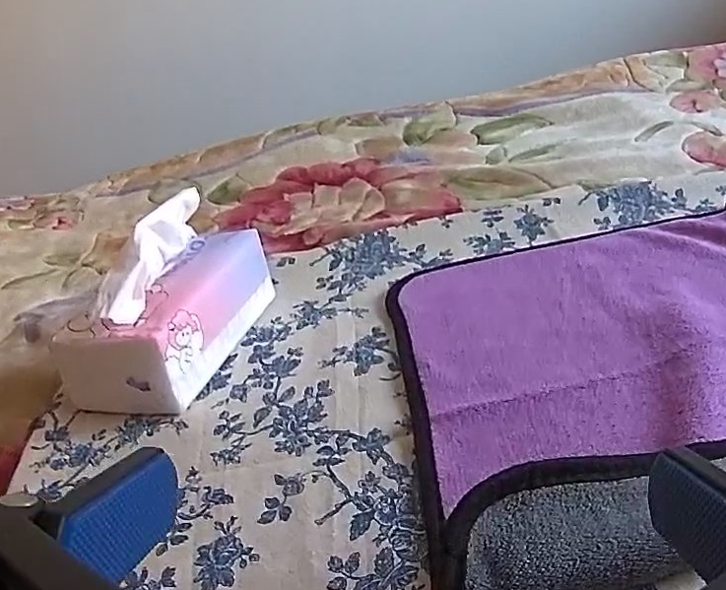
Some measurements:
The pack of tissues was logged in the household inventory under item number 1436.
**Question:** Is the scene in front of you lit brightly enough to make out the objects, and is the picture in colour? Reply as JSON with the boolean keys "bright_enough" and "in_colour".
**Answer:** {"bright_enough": true, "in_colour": true}

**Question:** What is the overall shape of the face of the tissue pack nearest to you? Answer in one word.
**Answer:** Rectangular

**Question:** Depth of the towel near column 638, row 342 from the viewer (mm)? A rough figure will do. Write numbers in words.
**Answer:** three hundred fifty-two millimetres

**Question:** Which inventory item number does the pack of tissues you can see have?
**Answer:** Item number 1436

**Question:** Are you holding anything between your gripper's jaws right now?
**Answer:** No, nothing is held.

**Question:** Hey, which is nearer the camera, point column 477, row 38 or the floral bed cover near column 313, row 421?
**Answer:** the floral bed cover near column 313, row 421

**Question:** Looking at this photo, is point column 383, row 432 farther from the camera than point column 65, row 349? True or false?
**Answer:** false

